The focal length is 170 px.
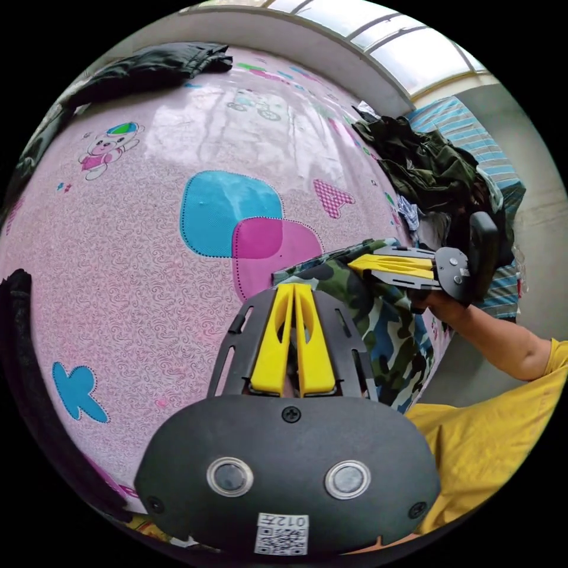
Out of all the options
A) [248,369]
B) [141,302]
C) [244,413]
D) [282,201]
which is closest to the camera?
[244,413]

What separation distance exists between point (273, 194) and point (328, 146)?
1.060ft

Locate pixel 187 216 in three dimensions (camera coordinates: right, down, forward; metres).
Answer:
(-0.131, -0.096, 0.184)

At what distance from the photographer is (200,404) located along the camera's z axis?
0.154ft

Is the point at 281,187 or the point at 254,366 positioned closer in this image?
the point at 254,366

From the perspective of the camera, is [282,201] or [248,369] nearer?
[248,369]

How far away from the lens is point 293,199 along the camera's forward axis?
0.273 metres

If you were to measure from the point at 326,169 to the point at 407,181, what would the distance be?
54.7cm

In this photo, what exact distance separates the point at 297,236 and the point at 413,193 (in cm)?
71.2

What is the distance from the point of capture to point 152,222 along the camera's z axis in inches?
6.33

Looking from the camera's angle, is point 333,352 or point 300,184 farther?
point 300,184

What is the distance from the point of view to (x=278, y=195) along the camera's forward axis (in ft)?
0.850

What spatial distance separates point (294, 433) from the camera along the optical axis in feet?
0.134

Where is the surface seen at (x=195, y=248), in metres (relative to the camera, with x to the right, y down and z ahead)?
(-0.114, -0.051, 0.187)

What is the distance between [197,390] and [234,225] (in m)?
0.221

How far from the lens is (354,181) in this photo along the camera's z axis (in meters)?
0.391

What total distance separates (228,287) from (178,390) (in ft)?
0.477

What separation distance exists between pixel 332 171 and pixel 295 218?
22.3 cm

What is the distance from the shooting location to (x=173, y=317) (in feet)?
0.541

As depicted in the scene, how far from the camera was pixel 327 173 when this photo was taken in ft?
1.112

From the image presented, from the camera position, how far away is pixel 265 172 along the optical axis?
0.838 feet

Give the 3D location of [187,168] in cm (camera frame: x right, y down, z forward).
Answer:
(-15.0, -18.2, 18.6)

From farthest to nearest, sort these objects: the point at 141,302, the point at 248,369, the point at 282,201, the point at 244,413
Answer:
the point at 282,201
the point at 141,302
the point at 248,369
the point at 244,413
